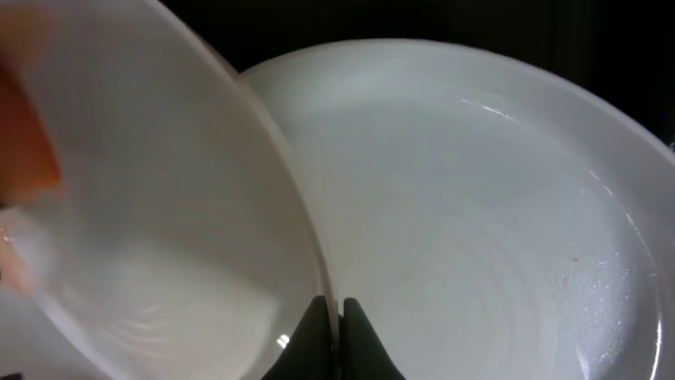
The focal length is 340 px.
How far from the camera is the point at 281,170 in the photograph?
0.336 ft

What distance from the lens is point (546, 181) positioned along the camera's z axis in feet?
0.315

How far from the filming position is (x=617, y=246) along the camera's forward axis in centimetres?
9.8

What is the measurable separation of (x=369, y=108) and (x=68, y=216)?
0.367 ft

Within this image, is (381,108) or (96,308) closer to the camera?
(381,108)

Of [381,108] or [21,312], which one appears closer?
[381,108]

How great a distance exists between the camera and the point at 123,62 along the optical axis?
0.099 meters

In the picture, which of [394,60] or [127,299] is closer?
[394,60]

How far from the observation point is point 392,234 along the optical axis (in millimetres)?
107

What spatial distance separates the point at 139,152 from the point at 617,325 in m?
0.157

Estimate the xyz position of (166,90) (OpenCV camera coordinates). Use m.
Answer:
(-0.049, -0.029, 0.100)

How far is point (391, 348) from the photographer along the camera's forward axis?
0.385ft

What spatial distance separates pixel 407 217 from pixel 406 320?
0.119 ft

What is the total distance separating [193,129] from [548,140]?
0.101 m

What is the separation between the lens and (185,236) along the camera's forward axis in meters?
0.114

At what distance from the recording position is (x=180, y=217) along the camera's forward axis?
113 mm

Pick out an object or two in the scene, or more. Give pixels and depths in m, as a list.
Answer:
- held plate (158,211): 0.114 m

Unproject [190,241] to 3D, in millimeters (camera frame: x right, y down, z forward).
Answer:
(-48, 17, 114)
